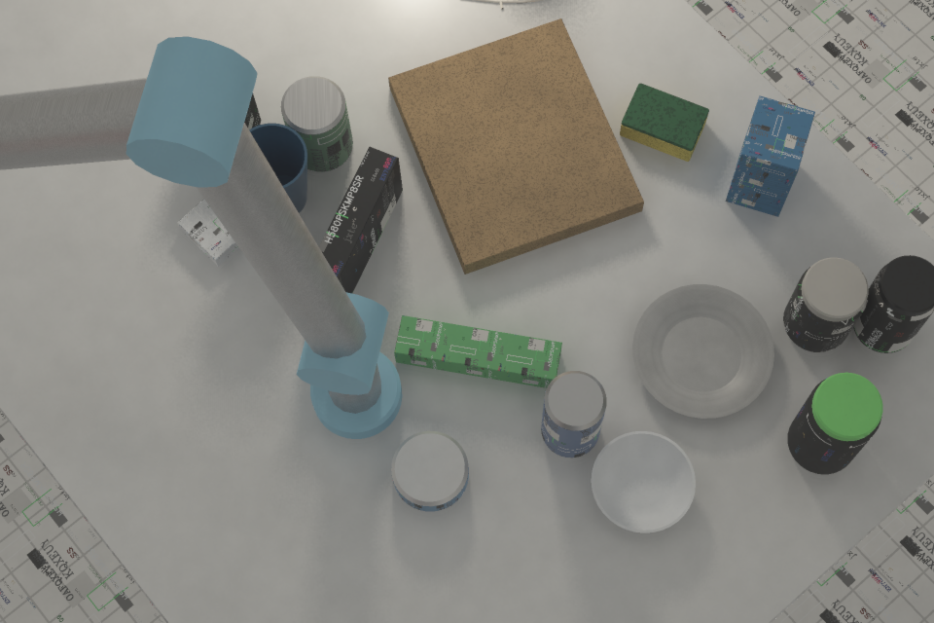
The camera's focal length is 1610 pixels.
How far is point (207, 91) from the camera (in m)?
1.153
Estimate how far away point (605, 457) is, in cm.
177.6
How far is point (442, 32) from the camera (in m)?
1.980
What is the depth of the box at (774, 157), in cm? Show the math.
Real span: about 6.6 cm
Opposite edges: (741, 147), (799, 165)
Span in the image = sqrt((799 - 741)^2 + (165 - 147)^2) = 61 px
Distance = focal length * real span / span in the image = 1610 * 6.6 / 61 = 174.2 cm
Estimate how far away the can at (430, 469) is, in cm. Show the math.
Real span: about 8.8 cm
Opposite edges: (430, 431), (430, 511)
Span in the image = 511 - 431 = 80 px
Distance = focal length * real span / span in the image = 1610 * 8.8 / 80 = 177.1 cm
